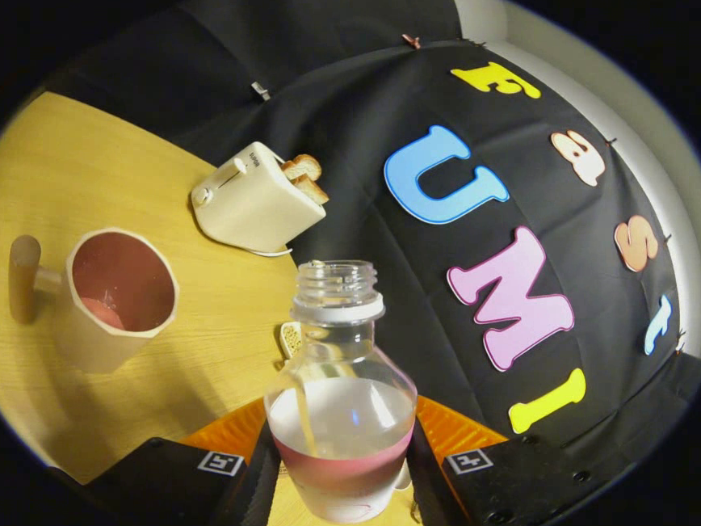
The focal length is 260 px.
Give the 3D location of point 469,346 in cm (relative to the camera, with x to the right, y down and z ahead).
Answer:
(30.0, 23.2, 58.3)

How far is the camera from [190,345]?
0.237m

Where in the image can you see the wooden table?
[65, 168]

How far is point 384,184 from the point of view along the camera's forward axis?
0.694m

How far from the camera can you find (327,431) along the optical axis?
76 millimetres

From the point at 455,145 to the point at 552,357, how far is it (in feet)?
2.427

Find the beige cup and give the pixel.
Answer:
(118,297)

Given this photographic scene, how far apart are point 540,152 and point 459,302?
618 millimetres

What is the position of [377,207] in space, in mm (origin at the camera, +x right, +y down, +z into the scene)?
(72, -171, 690)

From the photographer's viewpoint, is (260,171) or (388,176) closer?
(260,171)

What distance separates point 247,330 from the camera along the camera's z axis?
0.343 meters

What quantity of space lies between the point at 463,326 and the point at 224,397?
0.559 m

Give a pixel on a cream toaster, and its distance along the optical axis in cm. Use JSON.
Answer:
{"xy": [255, 200], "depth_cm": 36.1}

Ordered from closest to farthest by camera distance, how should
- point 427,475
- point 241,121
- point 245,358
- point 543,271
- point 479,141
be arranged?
1. point 427,475
2. point 245,358
3. point 543,271
4. point 479,141
5. point 241,121

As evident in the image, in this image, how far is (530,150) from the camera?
609mm

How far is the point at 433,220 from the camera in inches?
25.59

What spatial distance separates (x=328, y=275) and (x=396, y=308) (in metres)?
0.577

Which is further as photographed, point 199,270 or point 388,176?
point 388,176

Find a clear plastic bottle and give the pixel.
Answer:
(340,410)

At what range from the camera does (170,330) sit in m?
0.225

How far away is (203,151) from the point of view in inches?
33.12
